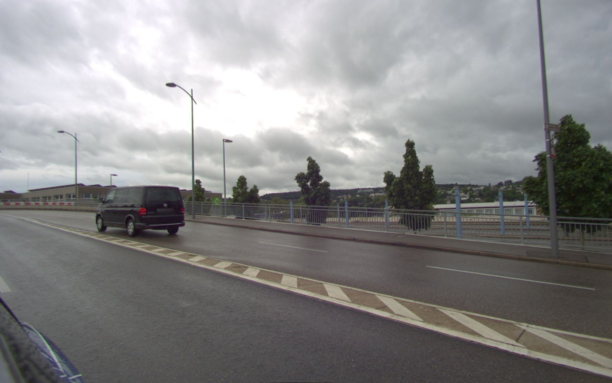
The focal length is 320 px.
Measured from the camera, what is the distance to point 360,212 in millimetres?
14808

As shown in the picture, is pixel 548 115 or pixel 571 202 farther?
pixel 571 202

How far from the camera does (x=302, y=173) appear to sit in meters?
18.1

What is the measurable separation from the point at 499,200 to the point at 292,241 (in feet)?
92.5

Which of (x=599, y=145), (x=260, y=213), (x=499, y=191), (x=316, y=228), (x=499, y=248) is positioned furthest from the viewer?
(x=499, y=191)

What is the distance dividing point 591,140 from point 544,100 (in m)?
3.37

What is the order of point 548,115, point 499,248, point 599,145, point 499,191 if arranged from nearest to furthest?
1. point 548,115
2. point 499,248
3. point 599,145
4. point 499,191

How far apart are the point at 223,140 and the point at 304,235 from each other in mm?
13634

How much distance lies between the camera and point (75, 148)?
121 ft

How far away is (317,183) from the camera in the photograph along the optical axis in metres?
18.2

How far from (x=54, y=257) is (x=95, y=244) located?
234 cm

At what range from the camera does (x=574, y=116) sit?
1113 centimetres

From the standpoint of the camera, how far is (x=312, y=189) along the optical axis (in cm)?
1794

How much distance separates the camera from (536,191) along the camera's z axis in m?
11.3

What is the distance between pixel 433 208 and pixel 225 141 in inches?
651

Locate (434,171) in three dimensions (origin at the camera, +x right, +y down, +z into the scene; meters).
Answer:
(5.88, -0.82, 14.04)

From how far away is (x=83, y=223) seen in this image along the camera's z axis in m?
18.3

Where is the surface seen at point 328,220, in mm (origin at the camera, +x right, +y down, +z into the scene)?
(1360, 1475, 15904)

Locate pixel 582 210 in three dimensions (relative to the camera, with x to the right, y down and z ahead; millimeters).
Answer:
(9300, 629, 10501)

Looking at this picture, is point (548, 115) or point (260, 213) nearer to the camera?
point (548, 115)

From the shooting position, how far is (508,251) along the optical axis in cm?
941

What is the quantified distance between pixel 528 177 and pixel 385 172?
5545 millimetres

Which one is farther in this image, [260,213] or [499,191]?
[499,191]
